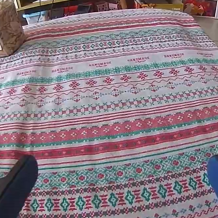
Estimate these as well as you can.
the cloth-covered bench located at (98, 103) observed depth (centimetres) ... 29.9
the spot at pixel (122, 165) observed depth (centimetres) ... 23.0
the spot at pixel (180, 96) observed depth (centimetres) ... 29.5
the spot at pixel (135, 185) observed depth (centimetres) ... 21.0
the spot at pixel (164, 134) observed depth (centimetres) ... 25.1
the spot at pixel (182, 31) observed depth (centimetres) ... 42.9
